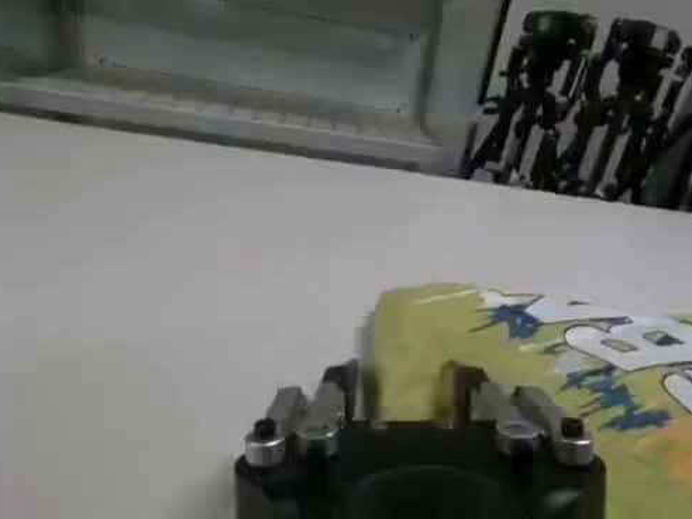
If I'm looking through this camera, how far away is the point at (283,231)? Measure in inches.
14.8 in.
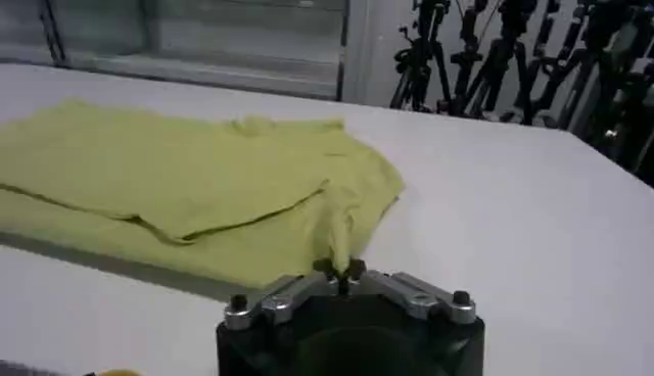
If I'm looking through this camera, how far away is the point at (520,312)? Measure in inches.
9.2 in.
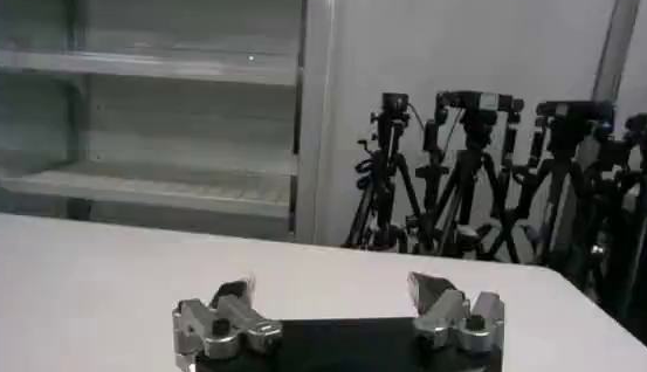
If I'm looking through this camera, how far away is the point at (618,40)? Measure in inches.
57.0 in.
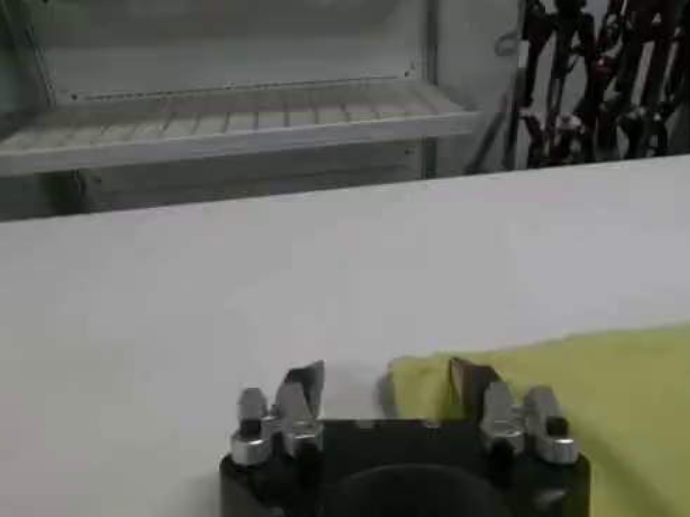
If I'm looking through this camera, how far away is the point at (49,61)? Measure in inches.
41.5 in.
